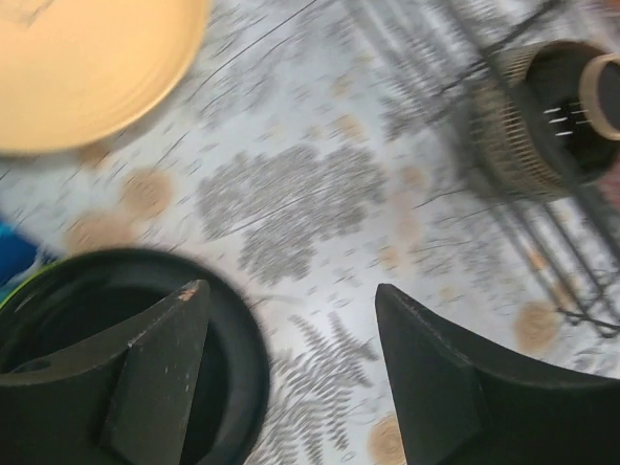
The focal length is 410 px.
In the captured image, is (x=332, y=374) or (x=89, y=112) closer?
(x=89, y=112)

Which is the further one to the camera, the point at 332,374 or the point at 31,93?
the point at 332,374

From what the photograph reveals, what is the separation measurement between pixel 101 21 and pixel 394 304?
0.773ft

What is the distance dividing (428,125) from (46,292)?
0.27 metres

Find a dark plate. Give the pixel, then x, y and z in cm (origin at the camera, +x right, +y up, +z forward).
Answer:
(73, 333), at (-12.5, -5.4, 21.1)

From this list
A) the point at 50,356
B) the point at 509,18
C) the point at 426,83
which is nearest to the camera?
the point at 50,356

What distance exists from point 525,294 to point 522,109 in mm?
151

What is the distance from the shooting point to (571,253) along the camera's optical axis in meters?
0.35

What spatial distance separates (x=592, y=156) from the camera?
0.852 feet

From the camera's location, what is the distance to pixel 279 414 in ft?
0.87

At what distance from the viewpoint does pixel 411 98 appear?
1.005 feet

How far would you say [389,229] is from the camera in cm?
29.6

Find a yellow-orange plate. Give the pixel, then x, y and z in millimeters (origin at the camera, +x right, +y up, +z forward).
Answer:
[73,50], at (-136, 105, 232)

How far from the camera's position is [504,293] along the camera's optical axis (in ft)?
1.07

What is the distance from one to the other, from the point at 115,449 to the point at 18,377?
0.079 ft

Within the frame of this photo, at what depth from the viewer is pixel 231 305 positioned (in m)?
0.24

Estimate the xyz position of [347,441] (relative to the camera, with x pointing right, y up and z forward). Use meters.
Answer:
(0.026, -0.143, 0.278)

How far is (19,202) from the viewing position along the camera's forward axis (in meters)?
0.22

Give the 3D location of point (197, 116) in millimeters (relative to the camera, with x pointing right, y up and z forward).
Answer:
(-71, 73, 257)
